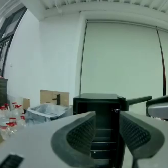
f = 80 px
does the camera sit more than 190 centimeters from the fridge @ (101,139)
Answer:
no
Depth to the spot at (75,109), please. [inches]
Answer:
22.8
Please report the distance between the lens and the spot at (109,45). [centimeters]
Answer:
132.5
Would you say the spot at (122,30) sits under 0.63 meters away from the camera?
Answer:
no
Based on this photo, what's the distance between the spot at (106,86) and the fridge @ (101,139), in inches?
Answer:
33.5
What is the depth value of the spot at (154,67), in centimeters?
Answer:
106.2
